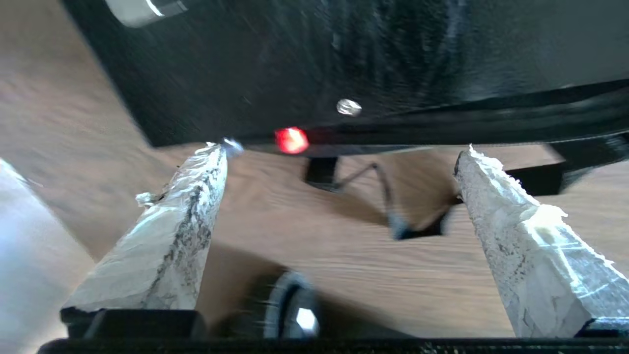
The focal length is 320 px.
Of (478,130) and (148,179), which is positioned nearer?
(478,130)

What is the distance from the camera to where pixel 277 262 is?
0.483m

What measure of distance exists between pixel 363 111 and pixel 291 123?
3.8 cm

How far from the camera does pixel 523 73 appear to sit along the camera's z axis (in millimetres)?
126

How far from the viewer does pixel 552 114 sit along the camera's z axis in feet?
0.436

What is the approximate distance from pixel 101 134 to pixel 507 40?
46.0 cm

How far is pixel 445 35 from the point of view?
0.124 metres

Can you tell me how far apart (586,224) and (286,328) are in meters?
0.354

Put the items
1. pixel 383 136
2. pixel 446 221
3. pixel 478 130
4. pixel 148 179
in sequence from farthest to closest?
1. pixel 148 179
2. pixel 446 221
3. pixel 383 136
4. pixel 478 130

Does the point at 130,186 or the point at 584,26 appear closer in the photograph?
the point at 584,26

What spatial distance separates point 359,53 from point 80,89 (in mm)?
390

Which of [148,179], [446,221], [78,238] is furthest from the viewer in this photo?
[78,238]

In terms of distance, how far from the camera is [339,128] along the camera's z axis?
0.589 feet

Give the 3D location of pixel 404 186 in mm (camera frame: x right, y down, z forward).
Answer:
(96, 7, 344)

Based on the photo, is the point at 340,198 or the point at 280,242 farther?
the point at 280,242

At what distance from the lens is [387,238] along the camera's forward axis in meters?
0.397

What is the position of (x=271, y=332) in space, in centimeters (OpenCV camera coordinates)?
(-5.4, 18.4, 38.1)

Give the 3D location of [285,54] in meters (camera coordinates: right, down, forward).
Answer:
(-0.014, -0.057, 0.142)

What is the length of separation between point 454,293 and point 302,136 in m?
0.359

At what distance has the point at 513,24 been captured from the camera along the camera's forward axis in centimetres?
11.7

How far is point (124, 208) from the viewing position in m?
0.496

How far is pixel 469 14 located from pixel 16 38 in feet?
1.551

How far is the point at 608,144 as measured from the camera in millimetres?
150
